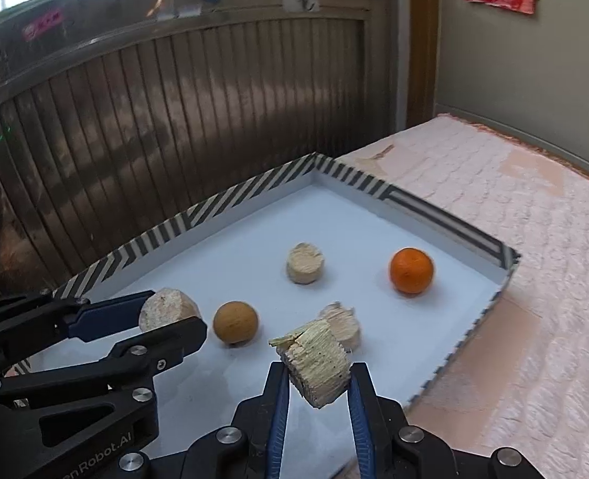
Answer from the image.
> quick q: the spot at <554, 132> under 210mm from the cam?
no
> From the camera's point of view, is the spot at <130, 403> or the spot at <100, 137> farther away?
That would be the spot at <100, 137>.
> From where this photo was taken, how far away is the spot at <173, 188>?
Maybe 420mm.
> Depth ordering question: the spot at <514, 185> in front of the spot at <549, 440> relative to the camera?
no
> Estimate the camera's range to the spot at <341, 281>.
232mm from the camera.
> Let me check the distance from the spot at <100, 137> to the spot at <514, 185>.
I'd say 507mm.
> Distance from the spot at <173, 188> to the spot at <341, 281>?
About 293mm apart.
